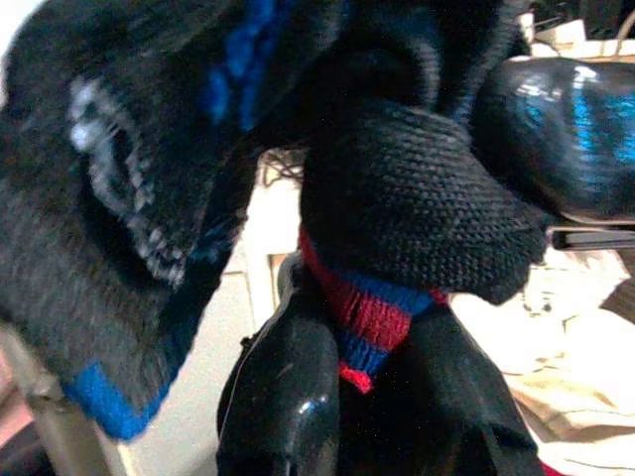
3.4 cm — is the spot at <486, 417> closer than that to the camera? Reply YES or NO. NO
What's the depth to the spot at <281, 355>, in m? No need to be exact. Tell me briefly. The estimated depth of the spot at <281, 355> from the camera is 0.06 m.
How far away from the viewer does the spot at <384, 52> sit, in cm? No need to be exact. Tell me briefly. Looking through the camera, the spot at <384, 52> is about 5 cm away.
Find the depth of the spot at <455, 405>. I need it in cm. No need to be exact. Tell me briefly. From where the picture was taken, the spot at <455, 405> is about 6 cm away.
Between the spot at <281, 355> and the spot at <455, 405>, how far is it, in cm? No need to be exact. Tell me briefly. Going straight from the spot at <455, 405> to the spot at <281, 355> covers 3 cm.
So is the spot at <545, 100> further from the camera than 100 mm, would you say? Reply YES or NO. NO
